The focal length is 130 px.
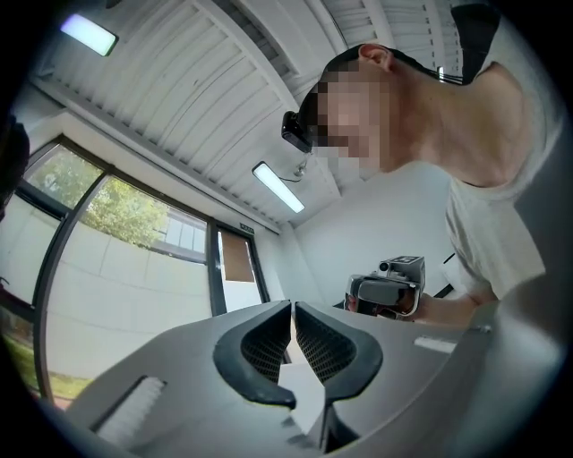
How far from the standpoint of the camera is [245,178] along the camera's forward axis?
6.286 feet

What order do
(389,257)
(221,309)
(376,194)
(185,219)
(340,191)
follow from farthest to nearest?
(340,191)
(376,194)
(389,257)
(185,219)
(221,309)

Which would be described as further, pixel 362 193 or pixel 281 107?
pixel 362 193

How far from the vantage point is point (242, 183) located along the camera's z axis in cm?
196.3

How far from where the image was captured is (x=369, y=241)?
2.159 metres

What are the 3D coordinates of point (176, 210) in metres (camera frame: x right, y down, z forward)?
(-1.472, -0.253, 1.492)

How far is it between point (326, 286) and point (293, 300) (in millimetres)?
663

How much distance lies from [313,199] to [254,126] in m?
1.746

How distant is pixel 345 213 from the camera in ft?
8.484

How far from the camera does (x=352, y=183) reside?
2.707m

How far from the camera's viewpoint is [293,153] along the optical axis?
184.8cm

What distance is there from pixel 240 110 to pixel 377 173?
2.790m

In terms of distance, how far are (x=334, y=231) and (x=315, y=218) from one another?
20.78 inches

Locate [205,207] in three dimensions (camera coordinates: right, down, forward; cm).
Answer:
(-118.9, -31.4, 176.7)

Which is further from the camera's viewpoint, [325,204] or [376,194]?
[325,204]

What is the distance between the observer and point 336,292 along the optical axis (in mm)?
2114

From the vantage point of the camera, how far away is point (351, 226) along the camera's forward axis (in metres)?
2.419
